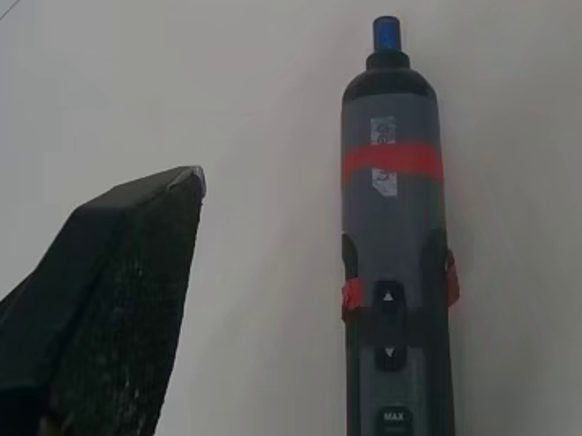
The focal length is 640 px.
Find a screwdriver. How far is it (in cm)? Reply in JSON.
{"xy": [395, 270], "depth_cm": 16.5}
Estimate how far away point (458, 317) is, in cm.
17.8
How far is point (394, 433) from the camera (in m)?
0.149
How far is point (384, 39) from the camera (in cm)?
20.4
